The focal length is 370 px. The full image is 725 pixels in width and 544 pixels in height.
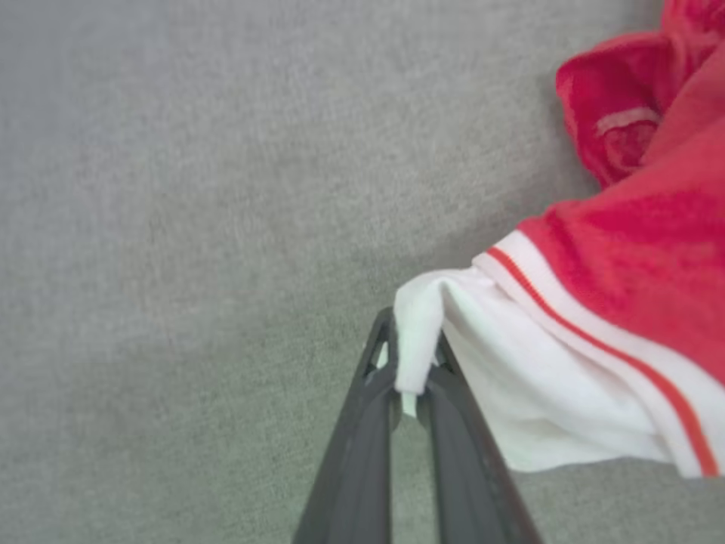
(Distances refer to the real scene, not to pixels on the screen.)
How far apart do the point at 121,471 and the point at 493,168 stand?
18.9cm

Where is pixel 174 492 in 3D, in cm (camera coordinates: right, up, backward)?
(-7.0, -8.3, -14.7)

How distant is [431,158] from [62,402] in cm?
18.3

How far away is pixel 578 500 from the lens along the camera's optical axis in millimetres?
123

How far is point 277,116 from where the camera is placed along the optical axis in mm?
169

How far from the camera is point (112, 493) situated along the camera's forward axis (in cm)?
15.2

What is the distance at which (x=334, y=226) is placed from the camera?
15.3 centimetres

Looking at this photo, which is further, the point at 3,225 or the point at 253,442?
the point at 3,225

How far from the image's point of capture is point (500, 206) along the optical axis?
0.142 metres

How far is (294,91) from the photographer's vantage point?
6.69 inches

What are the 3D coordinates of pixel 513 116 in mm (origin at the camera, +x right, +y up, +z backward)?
(64, 66, -148)

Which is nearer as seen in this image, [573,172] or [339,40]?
[573,172]

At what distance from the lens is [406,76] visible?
0.527 feet

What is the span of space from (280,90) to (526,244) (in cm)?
13.3

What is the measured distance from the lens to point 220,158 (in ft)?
0.560

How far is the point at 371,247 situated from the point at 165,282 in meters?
0.087
